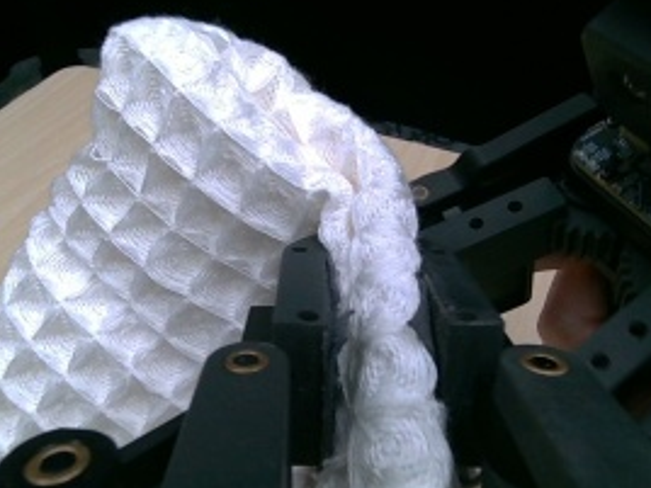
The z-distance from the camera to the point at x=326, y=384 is 3.1 inches.
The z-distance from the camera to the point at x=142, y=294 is 4.9 inches.
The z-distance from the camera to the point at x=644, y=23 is 3.8 inches.
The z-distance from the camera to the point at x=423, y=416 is 2.8 inches.
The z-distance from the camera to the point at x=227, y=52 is 4.9 inches.
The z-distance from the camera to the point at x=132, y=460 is 2.4 inches.
